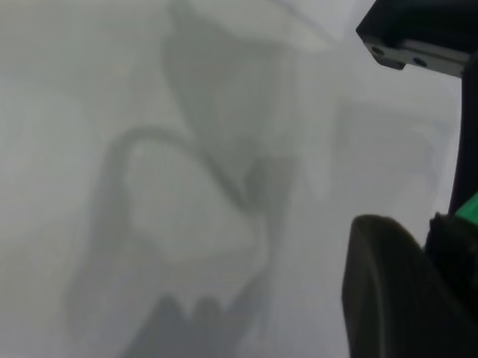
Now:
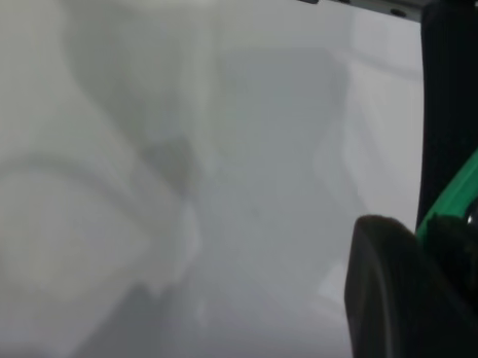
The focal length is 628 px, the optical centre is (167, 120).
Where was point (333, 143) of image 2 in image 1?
hidden
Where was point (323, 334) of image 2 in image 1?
out of view
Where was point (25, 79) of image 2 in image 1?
[73, 192]
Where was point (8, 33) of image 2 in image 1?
[60, 142]
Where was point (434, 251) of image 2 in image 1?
on the gripper
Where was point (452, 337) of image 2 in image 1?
on the gripper
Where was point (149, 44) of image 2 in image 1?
[207, 156]
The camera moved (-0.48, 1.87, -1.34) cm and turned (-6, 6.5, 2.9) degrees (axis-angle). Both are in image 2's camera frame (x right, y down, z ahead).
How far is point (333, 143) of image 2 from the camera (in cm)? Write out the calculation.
In image 1: hidden, so can't triangulate
Depth by eye ≈ 26.7 cm
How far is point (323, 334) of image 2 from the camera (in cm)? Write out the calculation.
In image 1: out of view, so can't triangulate
Depth by eye ≈ 22.4 cm
